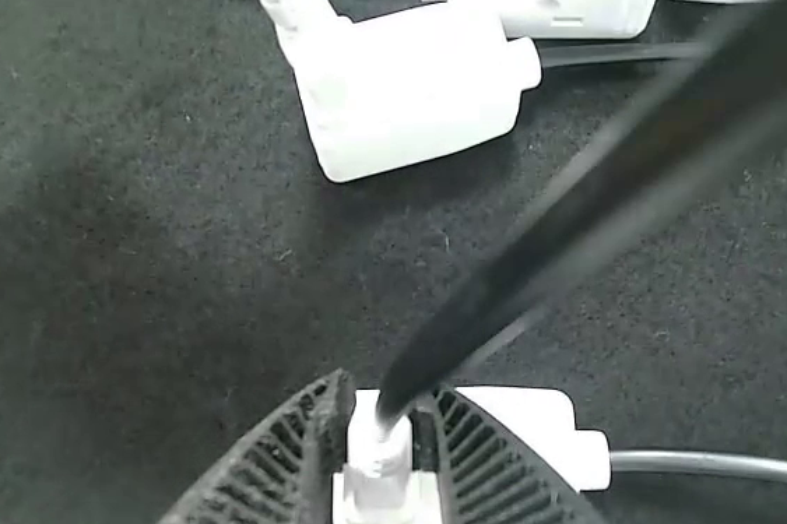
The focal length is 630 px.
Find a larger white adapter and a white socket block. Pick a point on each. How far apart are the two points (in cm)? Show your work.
Larger white adapter: pixel (408, 92), depth ≈ 13.9 cm
White socket block: pixel (526, 414), depth ≈ 13.3 cm
Difference in the image plane ≈ 7.4 cm
Depth difference = 13.9 - 13.3 = 0.6 cm
Total distance = √(difference in the image plane² + depth difference²) = √(7.4² + 0.6²) = 7.4 cm
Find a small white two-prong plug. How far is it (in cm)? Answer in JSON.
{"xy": [382, 470], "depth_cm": 11.5}
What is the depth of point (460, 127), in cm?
14.4
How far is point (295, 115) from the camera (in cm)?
16.0
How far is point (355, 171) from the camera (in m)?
0.148
